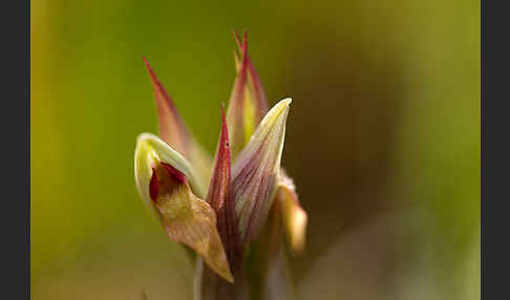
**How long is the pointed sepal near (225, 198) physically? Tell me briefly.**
About 21 millimeters.

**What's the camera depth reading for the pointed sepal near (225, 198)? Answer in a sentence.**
It's 124 millimeters away.

